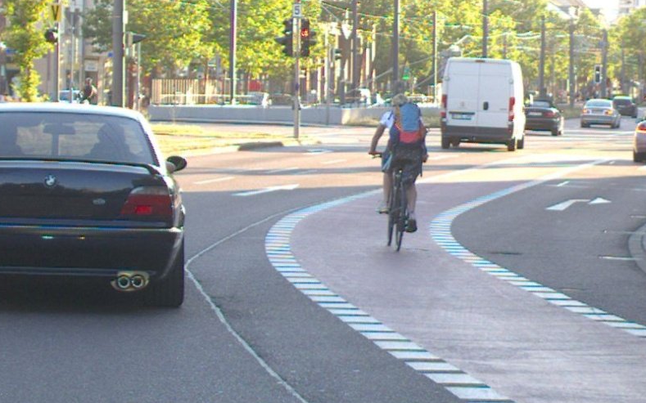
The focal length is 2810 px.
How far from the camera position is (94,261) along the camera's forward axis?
18.1m

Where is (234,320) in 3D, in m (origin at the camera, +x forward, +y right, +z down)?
(18.17, -0.57, 0.76)

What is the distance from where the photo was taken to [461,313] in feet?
63.6

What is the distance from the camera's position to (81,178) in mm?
18146

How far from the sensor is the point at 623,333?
18.1m

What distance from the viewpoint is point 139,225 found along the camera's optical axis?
715 inches

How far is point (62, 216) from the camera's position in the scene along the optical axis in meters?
18.1

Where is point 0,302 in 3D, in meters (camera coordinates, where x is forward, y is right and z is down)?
(19.06, -2.18, 0.68)

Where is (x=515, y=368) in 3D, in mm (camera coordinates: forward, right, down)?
(15146, 1040, 896)

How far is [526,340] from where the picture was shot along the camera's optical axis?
56.3 ft

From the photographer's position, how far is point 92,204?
1811 centimetres

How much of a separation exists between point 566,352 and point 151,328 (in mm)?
2683

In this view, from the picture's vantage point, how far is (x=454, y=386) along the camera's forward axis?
14.1 meters
